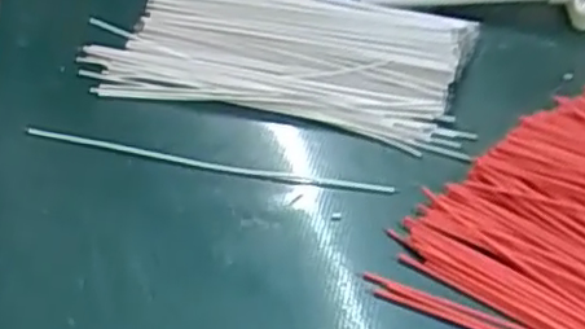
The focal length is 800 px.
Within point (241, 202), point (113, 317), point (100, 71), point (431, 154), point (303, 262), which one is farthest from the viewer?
point (100, 71)

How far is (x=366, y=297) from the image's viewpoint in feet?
0.822

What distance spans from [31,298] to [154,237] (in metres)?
0.047

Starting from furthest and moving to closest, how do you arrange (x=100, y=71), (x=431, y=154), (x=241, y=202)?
(x=100, y=71), (x=431, y=154), (x=241, y=202)

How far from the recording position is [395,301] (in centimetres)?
25.1

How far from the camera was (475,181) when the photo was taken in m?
0.294

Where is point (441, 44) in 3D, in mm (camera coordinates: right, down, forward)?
(67, -54, 365)

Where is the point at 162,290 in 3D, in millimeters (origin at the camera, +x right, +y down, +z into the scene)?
(-41, 40, 250)

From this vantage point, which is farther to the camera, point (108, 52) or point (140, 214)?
point (108, 52)

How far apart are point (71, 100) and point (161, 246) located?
4.13 inches

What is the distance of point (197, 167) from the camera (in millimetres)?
305

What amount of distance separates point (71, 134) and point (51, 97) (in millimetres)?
32

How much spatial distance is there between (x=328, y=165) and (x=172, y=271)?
8.3 centimetres

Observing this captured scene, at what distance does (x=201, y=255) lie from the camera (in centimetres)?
26.6

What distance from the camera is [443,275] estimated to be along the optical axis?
26.3 centimetres

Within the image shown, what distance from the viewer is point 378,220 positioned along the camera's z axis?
0.935ft

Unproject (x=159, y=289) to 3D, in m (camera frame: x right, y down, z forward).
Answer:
(-0.042, 0.040, 0.249)

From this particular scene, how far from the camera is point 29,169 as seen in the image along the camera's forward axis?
0.301 m

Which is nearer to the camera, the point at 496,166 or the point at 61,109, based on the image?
the point at 496,166

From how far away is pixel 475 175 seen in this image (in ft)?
0.972

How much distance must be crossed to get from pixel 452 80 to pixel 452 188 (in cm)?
7.3

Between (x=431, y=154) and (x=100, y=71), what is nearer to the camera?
(x=431, y=154)

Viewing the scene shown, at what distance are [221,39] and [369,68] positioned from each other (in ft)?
0.240
